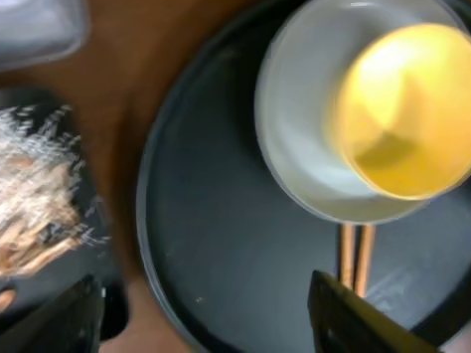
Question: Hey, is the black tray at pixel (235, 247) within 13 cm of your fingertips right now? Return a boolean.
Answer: false

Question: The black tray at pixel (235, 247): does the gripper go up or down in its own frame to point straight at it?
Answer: down

